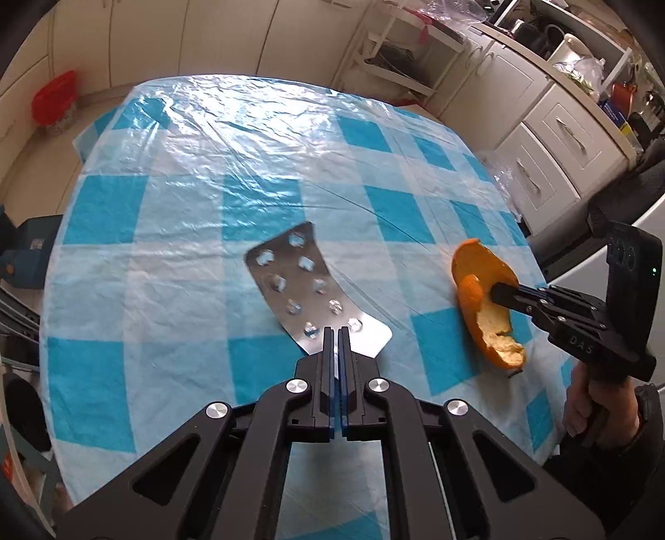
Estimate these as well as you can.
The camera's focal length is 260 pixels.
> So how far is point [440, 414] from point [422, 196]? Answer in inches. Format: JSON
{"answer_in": 8.1}
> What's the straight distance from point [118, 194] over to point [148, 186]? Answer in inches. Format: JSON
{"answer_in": 0.9}
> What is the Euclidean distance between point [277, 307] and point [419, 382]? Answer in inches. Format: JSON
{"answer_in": 3.7}
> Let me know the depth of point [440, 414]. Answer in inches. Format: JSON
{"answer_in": 2.6}
